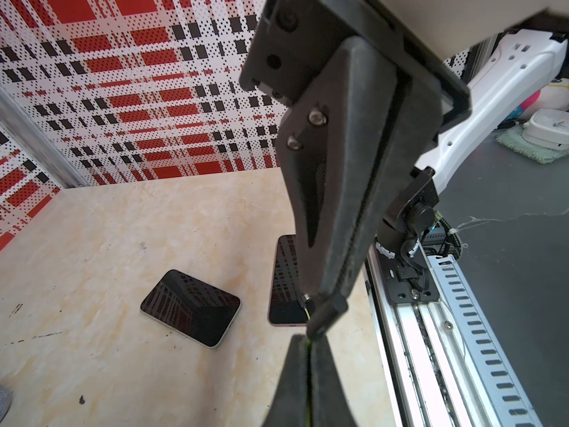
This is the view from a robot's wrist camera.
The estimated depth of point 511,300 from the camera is 30.0 centimetres.
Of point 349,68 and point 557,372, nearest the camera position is point 349,68.
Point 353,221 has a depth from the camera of 8.1 centimetres.
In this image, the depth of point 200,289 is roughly 39.4 centimetres.
